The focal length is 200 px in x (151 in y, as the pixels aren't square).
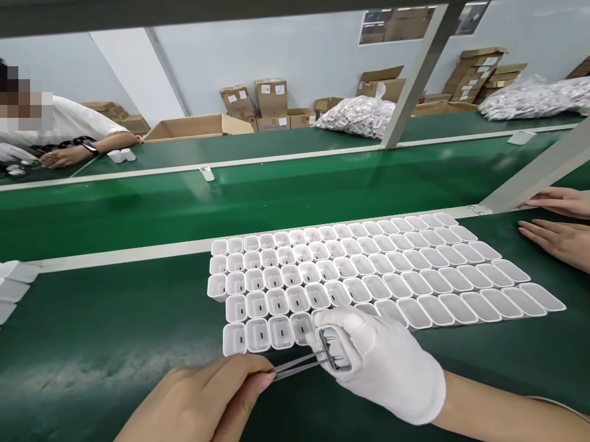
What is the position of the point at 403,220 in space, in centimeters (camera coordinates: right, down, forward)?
(20.2, 0.0, 38.8)

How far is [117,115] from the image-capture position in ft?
8.27

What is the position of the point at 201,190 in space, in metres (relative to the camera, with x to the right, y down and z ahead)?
(-0.287, -0.122, 0.572)

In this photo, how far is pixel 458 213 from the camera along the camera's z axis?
18.27 inches

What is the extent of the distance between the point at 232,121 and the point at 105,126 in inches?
25.15

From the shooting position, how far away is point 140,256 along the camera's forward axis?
1.150ft

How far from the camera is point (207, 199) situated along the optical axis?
529 millimetres

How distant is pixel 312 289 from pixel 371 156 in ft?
2.10

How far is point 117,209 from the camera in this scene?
0.51 metres

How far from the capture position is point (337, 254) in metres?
0.37

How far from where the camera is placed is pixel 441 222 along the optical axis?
15.03 inches

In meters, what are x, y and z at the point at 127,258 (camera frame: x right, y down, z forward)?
(-0.326, 0.097, 0.349)

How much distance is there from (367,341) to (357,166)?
2.074 feet

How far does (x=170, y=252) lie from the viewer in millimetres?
352

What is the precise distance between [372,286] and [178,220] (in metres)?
0.46

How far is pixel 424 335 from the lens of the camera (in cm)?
27.3
